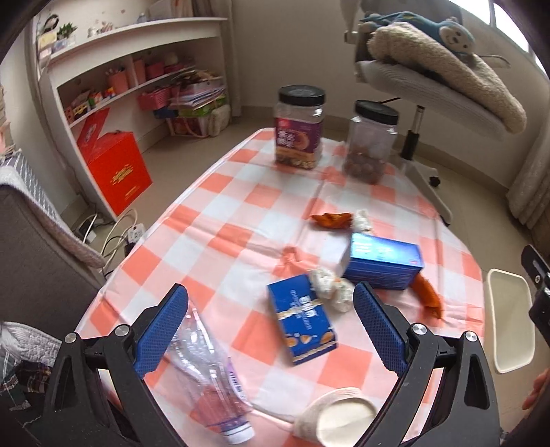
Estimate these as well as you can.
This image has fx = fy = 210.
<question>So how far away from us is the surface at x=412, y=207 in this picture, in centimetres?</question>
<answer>Approximately 35.8 centimetres.</answer>
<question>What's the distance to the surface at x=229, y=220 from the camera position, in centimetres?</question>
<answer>Approximately 35.5 centimetres.</answer>
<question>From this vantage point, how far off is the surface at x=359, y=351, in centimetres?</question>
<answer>Approximately 21.0 centimetres.</answer>
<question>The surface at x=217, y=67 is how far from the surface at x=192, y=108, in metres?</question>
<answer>Approximately 0.373 metres.</answer>
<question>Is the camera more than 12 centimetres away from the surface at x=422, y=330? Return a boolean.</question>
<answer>False</answer>
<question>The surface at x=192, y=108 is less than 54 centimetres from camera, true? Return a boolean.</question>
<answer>False</answer>
